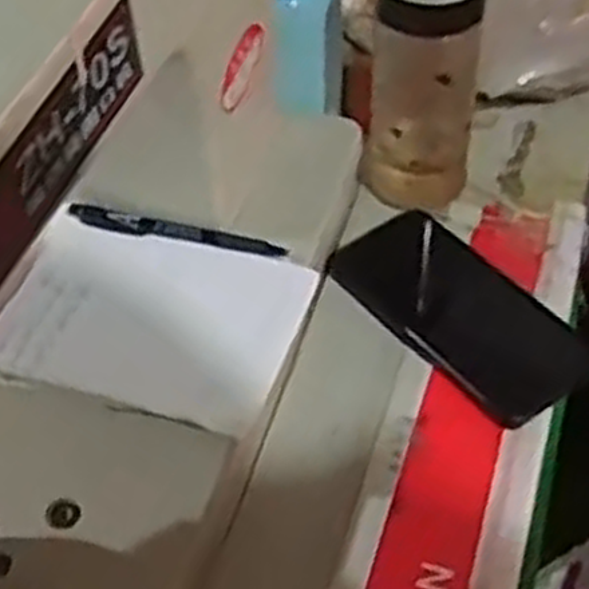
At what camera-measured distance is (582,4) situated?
0.654 meters

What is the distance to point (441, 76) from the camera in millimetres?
651

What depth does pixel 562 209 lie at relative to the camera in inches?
27.81

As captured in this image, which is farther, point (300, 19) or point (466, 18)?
point (300, 19)

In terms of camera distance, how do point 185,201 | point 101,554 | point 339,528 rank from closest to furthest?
point 101,554 < point 339,528 < point 185,201

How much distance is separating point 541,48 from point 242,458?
0.334 metres

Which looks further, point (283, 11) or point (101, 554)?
point (283, 11)

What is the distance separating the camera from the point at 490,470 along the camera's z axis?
59.0 cm

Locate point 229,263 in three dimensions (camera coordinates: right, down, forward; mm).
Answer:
(-38, -18, 631)

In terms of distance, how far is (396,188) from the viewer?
0.719 metres

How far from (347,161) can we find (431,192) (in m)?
0.061

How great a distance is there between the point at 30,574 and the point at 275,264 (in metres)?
0.229

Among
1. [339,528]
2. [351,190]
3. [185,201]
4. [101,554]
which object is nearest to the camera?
[101,554]

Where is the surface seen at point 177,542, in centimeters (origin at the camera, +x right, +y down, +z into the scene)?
(-5.7, 12.0, 51.3)

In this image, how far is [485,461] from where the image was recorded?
594mm

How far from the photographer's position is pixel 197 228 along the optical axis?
629 millimetres

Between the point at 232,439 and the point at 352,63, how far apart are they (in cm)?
34.5

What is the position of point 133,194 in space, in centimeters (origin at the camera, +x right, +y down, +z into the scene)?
(-9.9, -6.1, 65.1)

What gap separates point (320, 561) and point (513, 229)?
0.870ft

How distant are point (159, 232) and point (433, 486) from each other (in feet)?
0.707

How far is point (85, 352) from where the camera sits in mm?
569

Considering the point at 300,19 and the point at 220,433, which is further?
the point at 300,19

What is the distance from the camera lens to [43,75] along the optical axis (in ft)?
1.328
